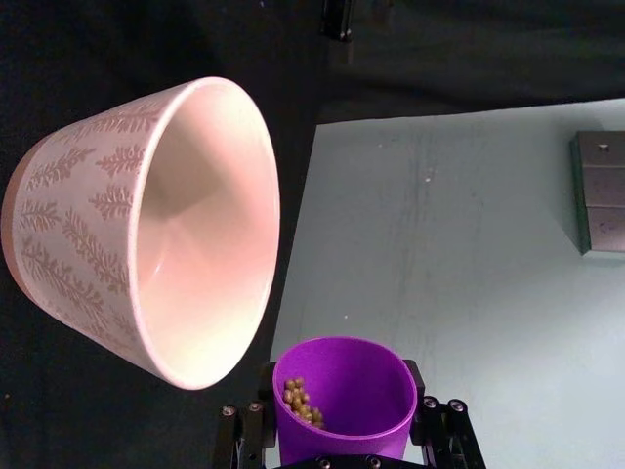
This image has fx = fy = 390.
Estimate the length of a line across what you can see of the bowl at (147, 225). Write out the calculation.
Actual size ≈ 11.5 cm
Opposite edges: (89, 338), (225, 79)
Apparent size = √((225 - 89)² + (338 - 79)²) = 293 px
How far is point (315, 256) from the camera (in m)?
0.821
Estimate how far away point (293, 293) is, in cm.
79.8
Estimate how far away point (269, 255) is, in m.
0.237
